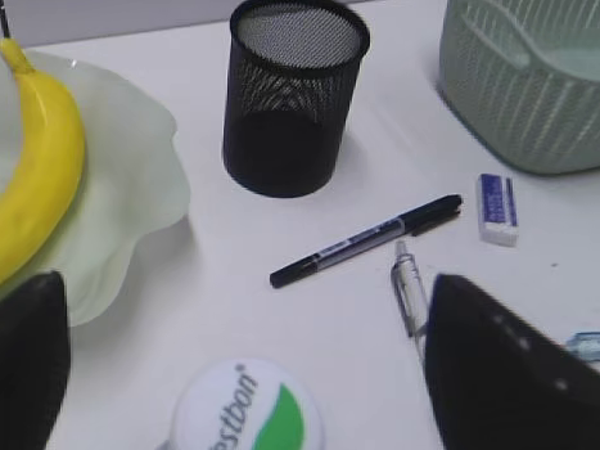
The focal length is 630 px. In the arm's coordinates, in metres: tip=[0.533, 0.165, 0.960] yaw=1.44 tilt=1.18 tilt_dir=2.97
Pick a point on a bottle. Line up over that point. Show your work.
Bottle: at (247, 423)
Spot straight below the gripper: (234, 387)
Offset right in the image ≈ 0.002 m
Offset up in the image ≈ -0.007 m
Image right, in the arm's axes = (cos(yaw), sin(yaw)) = (cos(1.44), sin(1.44)) = (0.130, 0.991)
Image up, in the arm's axes = (-sin(yaw), cos(yaw)) = (-0.991, 0.130)
Move = offset right × image right + offset up × image up = 0.002 × (0.130, 0.991) + (-0.007) × (-0.991, 0.130) = (0.007, 0.001) m
Goal = tip + move = (0.533, 0.165) + (0.007, 0.001) = (0.540, 0.166) m
Length of the move = √(0.007² + 0.001²) = 0.007 m
Lined up before moving (within 0.02 m)? 0.007 < 0.02, so yes
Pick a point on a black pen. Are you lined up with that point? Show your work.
Black pen: at (424, 217)
Spot straight below the gripper: (234, 387)
Offset right in the image ≈ 0.136 m
Offset up in the image ≈ 0.196 m
Image right, in the arm's axes = (cos(yaw), sin(yaw)) = (cos(1.44), sin(1.44)) = (0.130, 0.991)
Image up, in the arm's axes = (-sin(yaw), cos(yaw)) = (-0.991, 0.130)
Move = offset right × image right + offset up × image up = 0.136 × (0.130, 0.991) + 0.196 × (-0.991, 0.130) = (-0.177, 0.160) m
Goal = tip + move = (0.533, 0.165) + (-0.177, 0.160) = (0.356, 0.325) m
Length of the move = √((-0.177)² + 0.160²) = 0.239 m
Lined up (within 0.02 m)? 0.239 ≥ 0.02, so no
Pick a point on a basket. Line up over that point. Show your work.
Basket: at (509, 27)
Spot straight below the gripper: (234, 387)
Offset right in the image ≈ 0.175 m
Offset up in the image ≈ 0.273 m
Image right, in the arm's axes = (cos(yaw), sin(yaw)) = (cos(1.44), sin(1.44)) = (0.130, 0.991)
Image up, in the arm's axes = (-sin(yaw), cos(yaw)) = (-0.991, 0.130)
Move = offset right × image right + offset up × image up = 0.175 × (0.130, 0.991) + 0.273 × (-0.991, 0.130) = (-0.248, 0.209) m
Goal = tip + move = (0.533, 0.165) + (-0.248, 0.209) = (0.285, 0.374) m
Length of the move = √((-0.248)² + 0.209²) = 0.324 m
Lined up before moving (within 0.02 m)? 0.324 ≥ 0.02, so no
